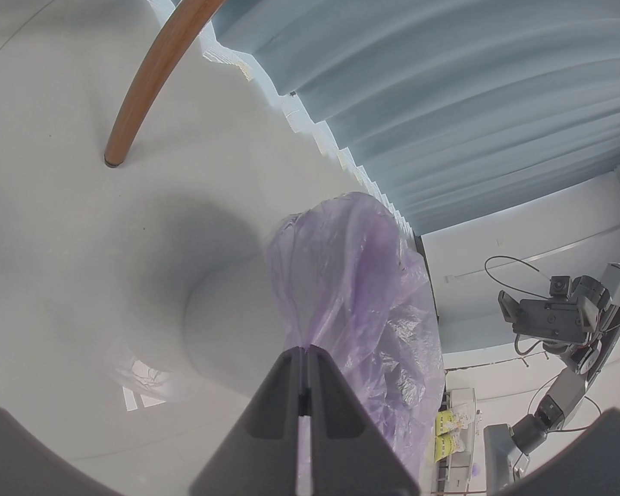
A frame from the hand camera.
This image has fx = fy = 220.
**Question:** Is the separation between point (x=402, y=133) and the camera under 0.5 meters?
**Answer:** No.

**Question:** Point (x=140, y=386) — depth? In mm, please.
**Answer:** 192 millimeters.

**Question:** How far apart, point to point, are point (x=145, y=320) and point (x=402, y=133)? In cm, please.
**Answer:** 108.6 centimeters.

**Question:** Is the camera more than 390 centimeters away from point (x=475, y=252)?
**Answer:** No.

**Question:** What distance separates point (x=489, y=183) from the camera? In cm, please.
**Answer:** 136.1 centimeters.

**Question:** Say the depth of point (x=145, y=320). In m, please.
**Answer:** 0.220 meters.

